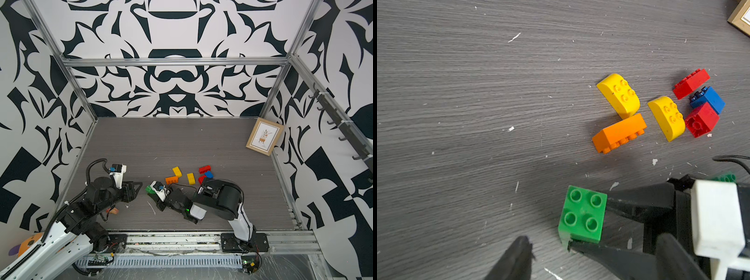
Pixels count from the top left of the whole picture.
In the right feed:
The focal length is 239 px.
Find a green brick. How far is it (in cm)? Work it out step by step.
Pixel: (582, 219)
Endpoints: (561, 214), (603, 222)
Span in pixels = √((603 - 561)² + (222 - 214)²) = 43 px
True span ≈ 3.1 cm
Distance = focal length × true span / span in pixels = 239 × 3.1 / 43 = 17.2 cm
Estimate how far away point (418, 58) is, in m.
0.24
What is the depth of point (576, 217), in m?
0.17
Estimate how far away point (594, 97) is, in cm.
32.2
